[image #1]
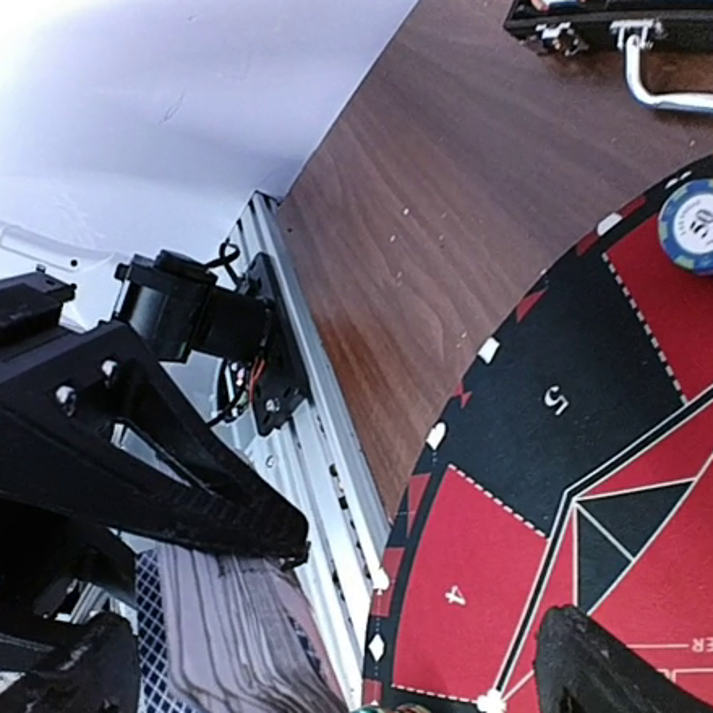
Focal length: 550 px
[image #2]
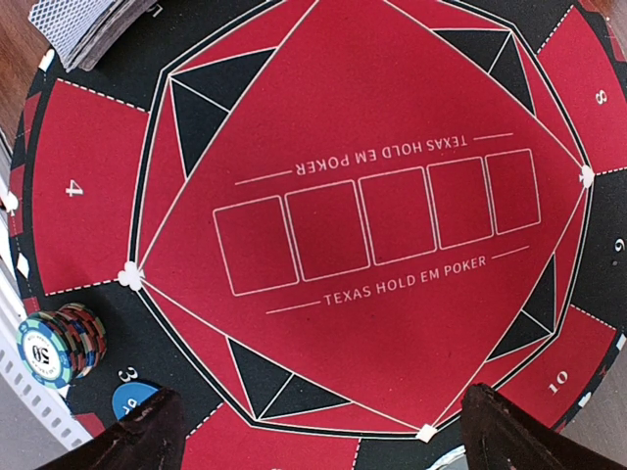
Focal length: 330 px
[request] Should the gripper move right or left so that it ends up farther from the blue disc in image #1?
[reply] left
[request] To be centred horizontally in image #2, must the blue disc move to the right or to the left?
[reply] right
